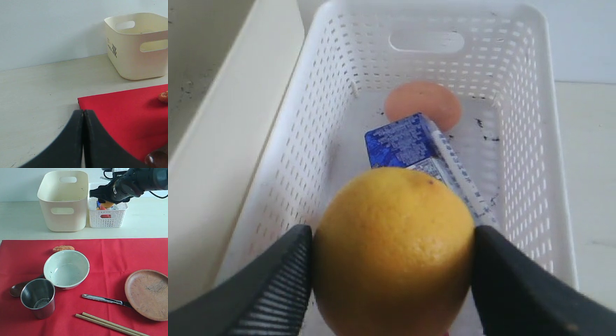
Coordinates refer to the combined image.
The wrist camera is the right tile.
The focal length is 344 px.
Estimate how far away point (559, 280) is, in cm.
8.2
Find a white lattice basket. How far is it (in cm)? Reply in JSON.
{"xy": [518, 140], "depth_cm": 22.2}
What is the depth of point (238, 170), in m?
0.156
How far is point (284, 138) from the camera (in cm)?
18.9
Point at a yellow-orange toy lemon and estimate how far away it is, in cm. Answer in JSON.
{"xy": [392, 232], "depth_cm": 9.4}
